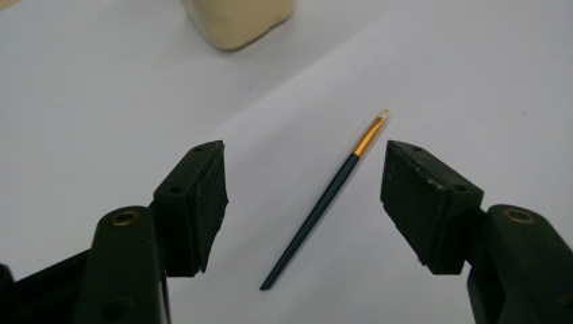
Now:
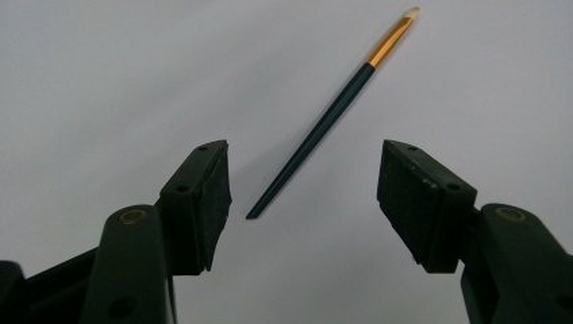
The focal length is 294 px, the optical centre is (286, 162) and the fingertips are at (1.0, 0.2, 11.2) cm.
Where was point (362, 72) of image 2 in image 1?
[349, 160]
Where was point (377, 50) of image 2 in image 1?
[359, 143]
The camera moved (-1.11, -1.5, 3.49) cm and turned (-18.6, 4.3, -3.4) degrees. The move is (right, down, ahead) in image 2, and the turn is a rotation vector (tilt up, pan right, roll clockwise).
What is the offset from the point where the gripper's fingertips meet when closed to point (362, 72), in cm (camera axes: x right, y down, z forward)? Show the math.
Same point in image 1: (349, 160)
Lens distortion: small
With the camera's turn undone = (349, 160) rotated by (18.6, -4.3, 3.4) degrees = (332, 65)
Disparity in x = 332 - 362 = -30 px
Pixels from centre = 332 - 286 = 46 px
Depth = (focal length * move right - pixels from centre * move ahead) / disparity = (294 * (-1.11) - 46 * 3.49) / (-30) = (-326.34 - 160.54) / (-30) = -486.88 / (-30) = 16.2 cm
Right of the camera = (x - centre x) * depth / focal length = (362 - 286) * 16.2 / 294 = 4.2 cm
Down from the camera = (y - centre y) * depth / focal length = (72 - 162) * 16.2 / 294 = -5.0 cm
From the fingertips = (right, down, depth) - fingertips = (4.2, -5.0, 16.2) - (1.0, 0.2, 11.2) = (3.2, -5.2, 5.0) cm
Between the fingers? no
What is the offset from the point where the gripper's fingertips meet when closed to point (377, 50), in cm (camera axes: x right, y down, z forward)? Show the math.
Same point in image 1: (359, 143)
Lens distortion: small
With the camera's turn undone = (359, 143) rotated by (18.6, -4.3, 3.4) degrees = (344, 47)
Disparity in x = 344 - 377 = -33 px
Pixels from centre = 344 - 286 = 58 px
Depth = (focal length * move right - pixels from centre * move ahead) / disparity = (294 * (-1.11) - 58 * 3.49) / (-33) = (-326.34 - 202.42) / (-33) = -528.76 / (-33) = 16.0 cm
Right of the camera = (x - centre x) * depth / focal length = (377 - 286) * 16.0 / 294 = 5.0 cm
Down from the camera = (y - centre y) * depth / focal length = (50 - 162) * 16.0 / 294 = -6.1 cm
From the fingertips = (right, down, depth) - fingertips = (5.0, -6.1, 16.0) - (1.0, 0.2, 11.2) = (4.0, -6.3, 4.8) cm
Between the fingers? no
